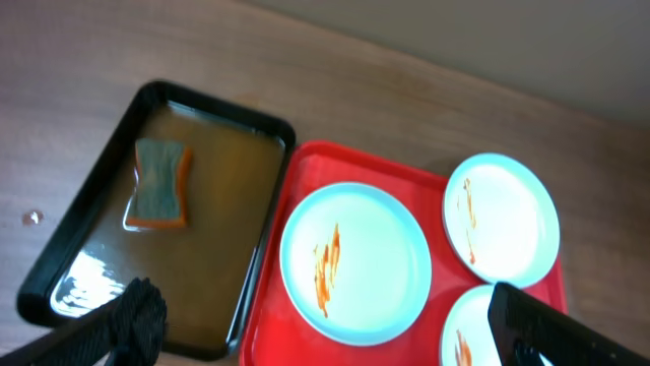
To centre the sponge in the photo, should the sponge be slid right or left, as seen from the camera? Right.
Compared with the spot now at the image centre, does the sponge slip out of the picture earlier or later when the camera turns left? Later.
